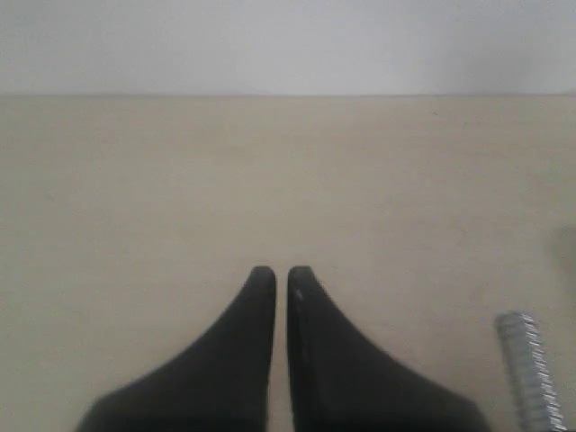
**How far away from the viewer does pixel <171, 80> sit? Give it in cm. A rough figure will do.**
50 centimetres

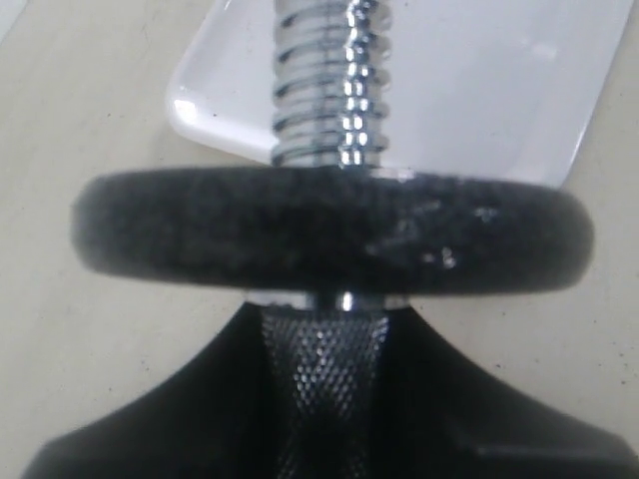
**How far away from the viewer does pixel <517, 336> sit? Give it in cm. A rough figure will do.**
16 centimetres

